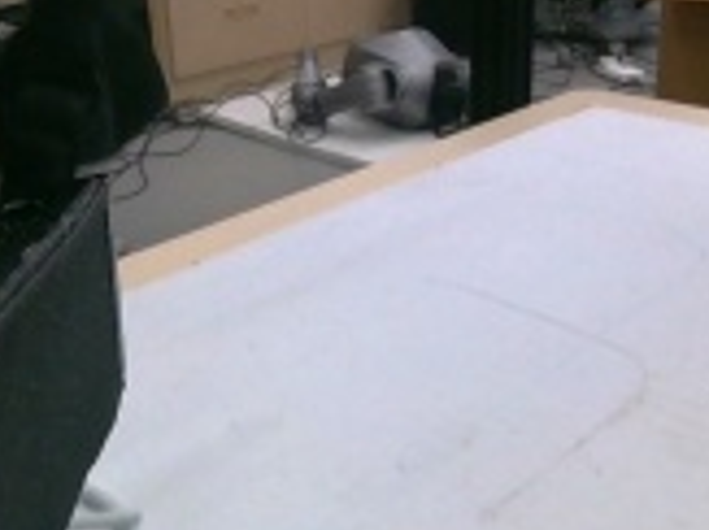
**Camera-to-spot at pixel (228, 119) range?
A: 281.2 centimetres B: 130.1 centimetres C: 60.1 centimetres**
A

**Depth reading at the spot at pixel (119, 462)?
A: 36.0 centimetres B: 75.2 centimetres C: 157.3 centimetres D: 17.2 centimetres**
A

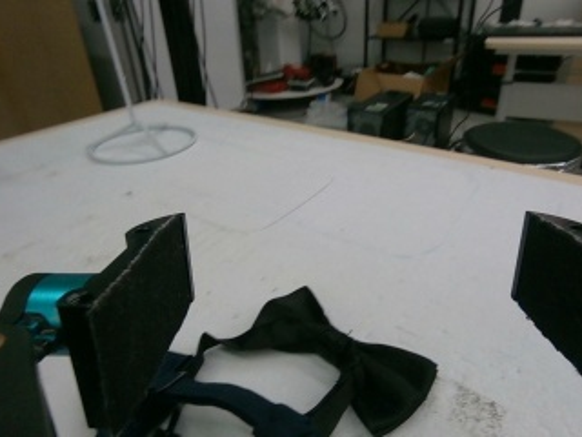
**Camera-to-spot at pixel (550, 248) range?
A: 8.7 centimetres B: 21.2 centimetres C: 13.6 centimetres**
A

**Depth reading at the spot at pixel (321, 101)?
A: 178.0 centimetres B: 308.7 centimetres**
B

